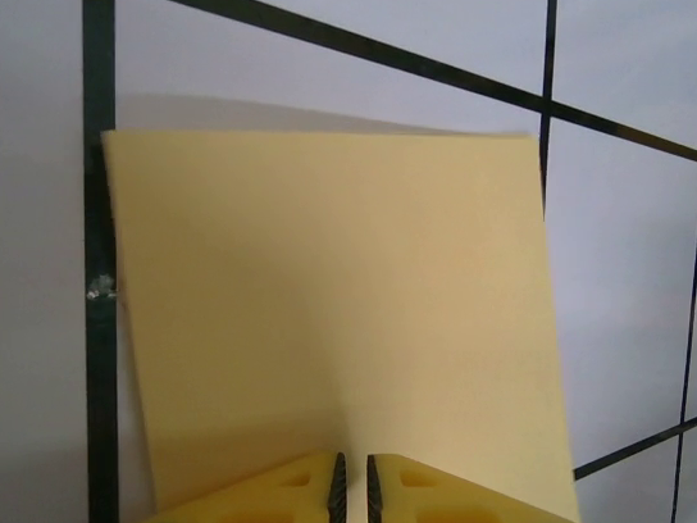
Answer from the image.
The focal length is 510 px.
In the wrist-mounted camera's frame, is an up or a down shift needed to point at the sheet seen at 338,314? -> Up.
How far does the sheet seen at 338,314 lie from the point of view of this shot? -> 9cm.
